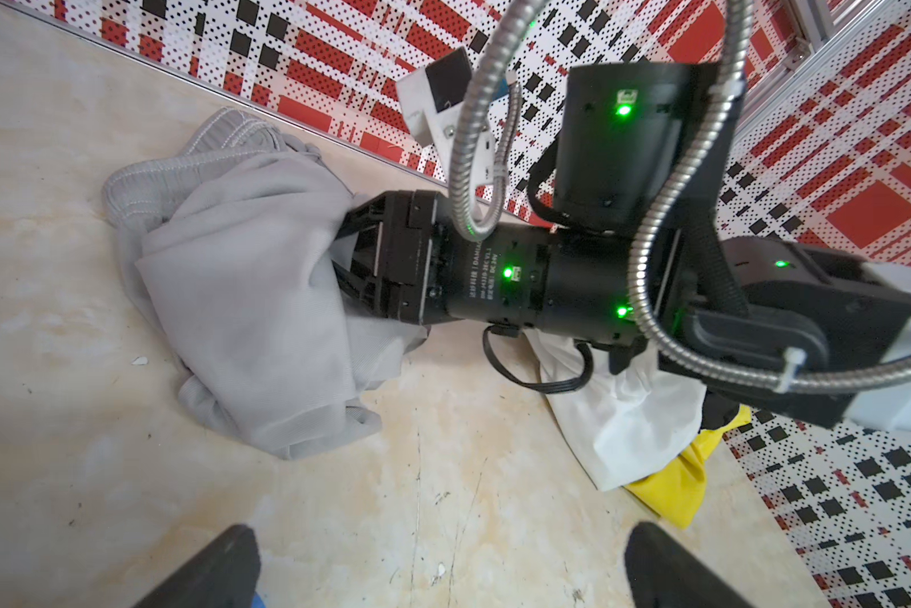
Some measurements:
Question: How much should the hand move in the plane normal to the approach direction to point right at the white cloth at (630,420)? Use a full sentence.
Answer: To center the white cloth at (630,420) on the tool axis, the gripper moves 0.192 m to the right and 0.162 m down.

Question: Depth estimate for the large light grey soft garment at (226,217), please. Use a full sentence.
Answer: As far as I can tell, the large light grey soft garment is 0.210 m from the camera.

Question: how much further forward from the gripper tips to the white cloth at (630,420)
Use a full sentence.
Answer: The white cloth at (630,420) lies ahead of the gripper tips, along the gripper axis, by 0.241 m.

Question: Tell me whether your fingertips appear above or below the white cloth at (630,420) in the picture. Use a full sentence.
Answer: The fingertips appear below the white cloth at (630,420) in the picture.

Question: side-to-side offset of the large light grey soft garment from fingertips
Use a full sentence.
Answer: The lateral move that lines the hand up with the large light grey soft garment is 0.115 m to the left.

